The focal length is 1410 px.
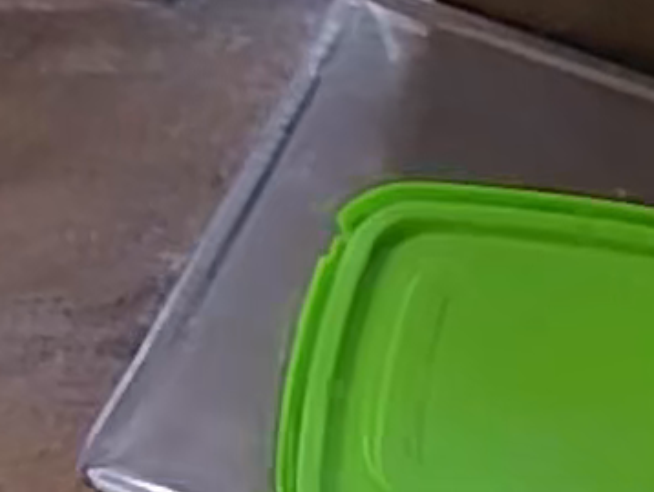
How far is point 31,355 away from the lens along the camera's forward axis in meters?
1.467

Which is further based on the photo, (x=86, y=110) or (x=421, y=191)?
(x=86, y=110)

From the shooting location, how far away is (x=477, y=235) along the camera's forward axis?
694mm

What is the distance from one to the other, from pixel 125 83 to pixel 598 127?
1.025 metres

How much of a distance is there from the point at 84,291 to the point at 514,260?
877mm

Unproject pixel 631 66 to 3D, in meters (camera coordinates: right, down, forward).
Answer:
(0.163, -0.096, 0.758)

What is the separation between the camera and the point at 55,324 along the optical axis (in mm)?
1478

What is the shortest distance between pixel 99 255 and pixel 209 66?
1.008ft

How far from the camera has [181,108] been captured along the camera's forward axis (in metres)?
1.669

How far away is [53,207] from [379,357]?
3.175ft

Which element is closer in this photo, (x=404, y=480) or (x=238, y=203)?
(x=404, y=480)

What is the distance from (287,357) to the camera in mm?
649

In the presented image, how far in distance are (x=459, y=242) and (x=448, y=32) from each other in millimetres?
133

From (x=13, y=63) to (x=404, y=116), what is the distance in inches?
39.66

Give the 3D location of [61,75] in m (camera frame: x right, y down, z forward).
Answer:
(-0.307, -0.195, 1.662)

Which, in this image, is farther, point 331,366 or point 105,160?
point 105,160

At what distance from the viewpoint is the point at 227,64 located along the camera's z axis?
1.706 metres

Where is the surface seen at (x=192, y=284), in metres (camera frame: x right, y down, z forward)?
(-0.065, 0.019, 0.689)

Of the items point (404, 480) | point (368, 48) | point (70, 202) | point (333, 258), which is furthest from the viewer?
point (70, 202)

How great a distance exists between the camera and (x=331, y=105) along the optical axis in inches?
29.38

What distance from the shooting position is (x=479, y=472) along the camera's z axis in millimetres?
619

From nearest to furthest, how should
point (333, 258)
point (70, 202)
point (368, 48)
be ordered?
1. point (333, 258)
2. point (368, 48)
3. point (70, 202)

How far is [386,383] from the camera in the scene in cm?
64.1
